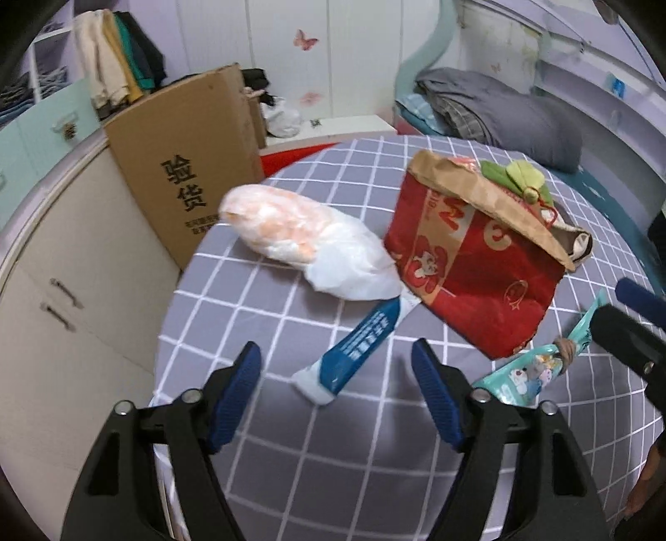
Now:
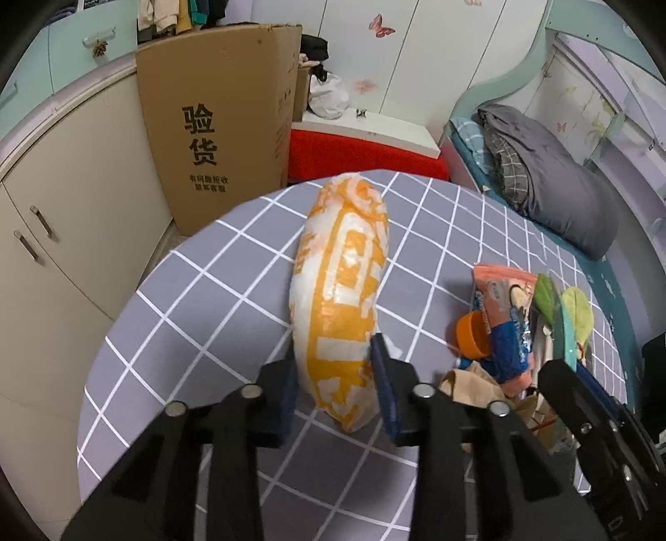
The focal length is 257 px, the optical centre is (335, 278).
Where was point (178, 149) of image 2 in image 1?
[167, 203]
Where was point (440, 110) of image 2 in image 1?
[383, 95]
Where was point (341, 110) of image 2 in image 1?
[297, 126]
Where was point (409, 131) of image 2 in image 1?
[363, 123]
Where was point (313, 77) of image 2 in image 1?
[263, 105]
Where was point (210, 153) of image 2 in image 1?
[198, 196]
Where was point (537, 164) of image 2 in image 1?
[482, 107]
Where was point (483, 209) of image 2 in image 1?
[428, 143]
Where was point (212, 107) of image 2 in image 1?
[187, 155]
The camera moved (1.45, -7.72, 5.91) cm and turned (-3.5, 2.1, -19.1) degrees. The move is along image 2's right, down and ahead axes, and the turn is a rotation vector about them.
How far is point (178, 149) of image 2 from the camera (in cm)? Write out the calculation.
In image 1: (167, 203)
Lens distortion: too large to triangulate
Estimated depth ≈ 62.1 cm
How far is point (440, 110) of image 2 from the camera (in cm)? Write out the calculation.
In image 1: (383, 95)
Lens distortion: too large to triangulate
Estimated depth ≈ 104.8 cm
